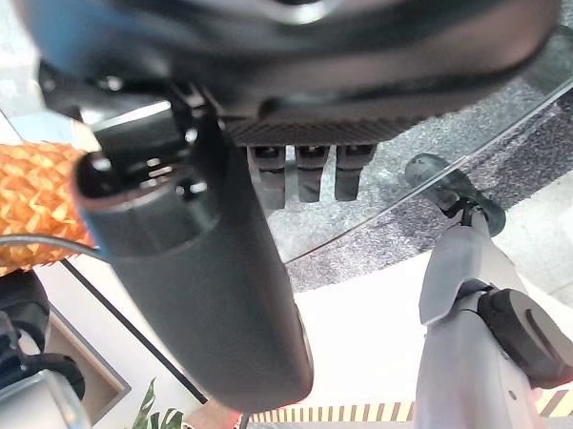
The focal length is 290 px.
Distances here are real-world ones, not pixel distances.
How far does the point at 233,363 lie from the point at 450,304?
268 mm

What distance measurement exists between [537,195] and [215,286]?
2.214 ft

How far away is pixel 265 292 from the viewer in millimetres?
67

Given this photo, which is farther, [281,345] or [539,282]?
[539,282]

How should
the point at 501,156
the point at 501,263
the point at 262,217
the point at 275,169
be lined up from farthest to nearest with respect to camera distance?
the point at 501,156 > the point at 501,263 > the point at 275,169 > the point at 262,217

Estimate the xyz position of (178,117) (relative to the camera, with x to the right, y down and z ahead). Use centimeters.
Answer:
(-2.1, -1.8, 5.5)

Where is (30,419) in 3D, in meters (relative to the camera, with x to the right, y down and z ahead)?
(-0.128, 0.102, 0.135)

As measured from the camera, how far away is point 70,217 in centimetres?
22.0

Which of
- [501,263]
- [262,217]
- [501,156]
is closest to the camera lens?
[262,217]

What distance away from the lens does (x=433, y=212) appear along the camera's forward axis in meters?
0.624

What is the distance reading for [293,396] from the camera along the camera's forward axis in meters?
0.088

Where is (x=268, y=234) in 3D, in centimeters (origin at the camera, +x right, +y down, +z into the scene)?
(-0.5, 0.5, 7.0)

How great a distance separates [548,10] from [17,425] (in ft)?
0.764

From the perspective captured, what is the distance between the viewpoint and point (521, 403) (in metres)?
0.198

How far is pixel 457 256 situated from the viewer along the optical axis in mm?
335

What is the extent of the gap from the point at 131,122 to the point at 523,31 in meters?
0.064

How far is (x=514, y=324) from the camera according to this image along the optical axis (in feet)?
0.776

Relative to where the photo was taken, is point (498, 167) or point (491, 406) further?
point (498, 167)

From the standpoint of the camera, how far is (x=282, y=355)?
0.250 feet

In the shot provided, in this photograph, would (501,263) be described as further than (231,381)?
Yes

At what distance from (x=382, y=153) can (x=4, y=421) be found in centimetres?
62.5

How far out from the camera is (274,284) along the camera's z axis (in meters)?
0.069

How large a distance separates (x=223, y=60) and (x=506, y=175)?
0.654m
